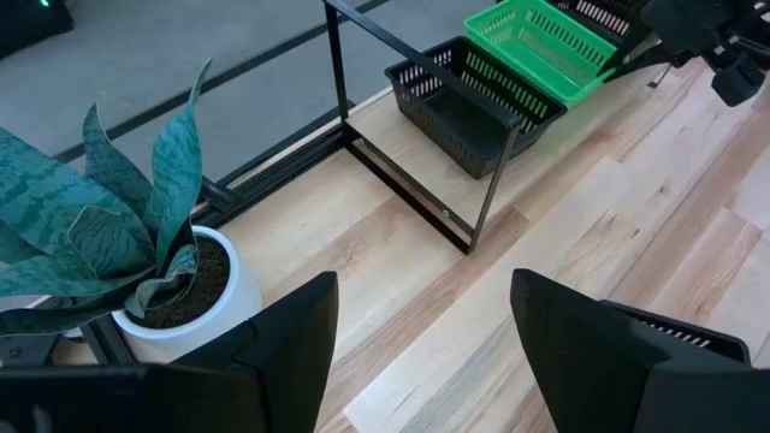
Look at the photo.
how much do i slide the jaws over and up or down so they're lined up on the black basket near (507, 84)
A: right: 11.6 cm / up: 5.0 cm
B: left: 11.6 cm / down: 5.0 cm
C: left: 11.6 cm / up: 5.0 cm
D: right: 11.6 cm / down: 5.0 cm

A: right: 11.6 cm / up: 5.0 cm

Which way is the white pot near (172, 342) from the gripper, left or right?
A: right
B: left

B: left

Fingertips to the potted plant near (102, 244), what's the distance?
A: 41.2 cm
B: 20.1 cm
C: 173.6 cm
D: 84.6 cm

B: 20.1 cm

Forward gap along the approach axis between gripper tips and the white pot near (172, 342)?
A: 14.3 cm
B: 56.1 cm
C: 28.3 cm

A: 14.3 cm

What forward advance puts the fingertips level with the black basket near (507, 84)?
A: 15.8 cm
B: 34.7 cm

B: 34.7 cm

